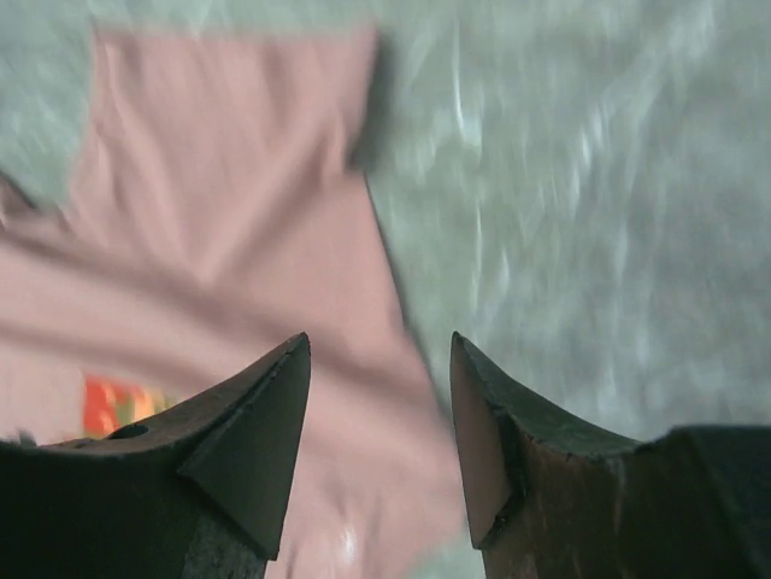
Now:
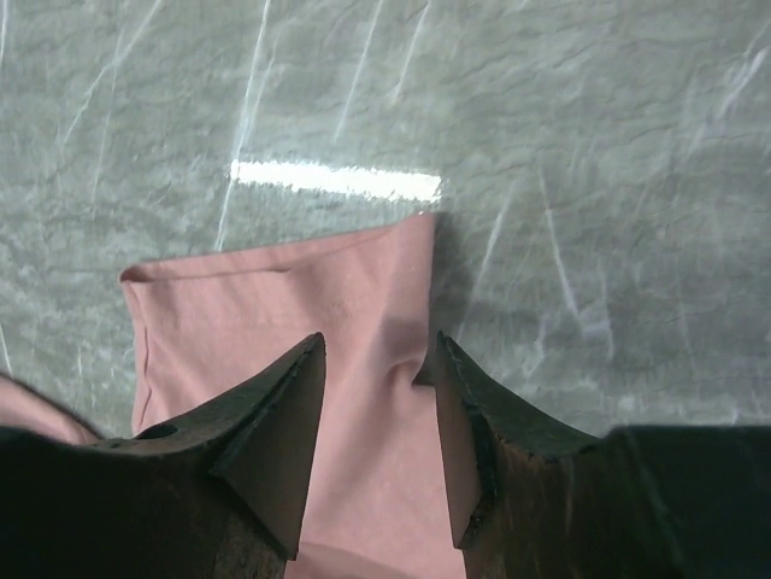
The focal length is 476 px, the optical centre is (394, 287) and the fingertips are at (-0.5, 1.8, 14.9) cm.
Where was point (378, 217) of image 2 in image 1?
[334, 13]
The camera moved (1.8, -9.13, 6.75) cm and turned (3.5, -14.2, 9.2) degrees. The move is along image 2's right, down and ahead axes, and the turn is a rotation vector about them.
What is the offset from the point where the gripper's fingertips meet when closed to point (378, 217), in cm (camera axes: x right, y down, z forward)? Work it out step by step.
Same point in image 1: (334, 13)
Lens distortion: small
Without the rotation = (334, 13) rotated by (-3.5, 14.2, -9.2) degrees = (413, 56)
Parallax in y = 56 - 217 = -161 px
Pixels from centre = 56 - 287 = -231 px
Depth = (focal length × move down - pixels from centre × move ahead) / parallax = (476 × (-9.13) - (-231) × 6.75) / (-161) = (-4345.88 - (-1559.25)) / (-161) = -2786.63 / (-161) = 17.3 cm
Right of the camera = (x - centre x) × depth / focal length = (378 - 394) × 17.3 / 476 = -0.6 cm
Down from the camera = (y - centre y) × depth / focal length = (217 - 287) × 17.3 / 476 = -2.5 cm
From the fingertips = (right, down, depth) - fingertips = (-0.6, -2.5, 17.3) - (-0.5, 1.8, 14.9) = (-0.1, -4.3, 2.4) cm
If I closed now, would that point be between the fingertips? no
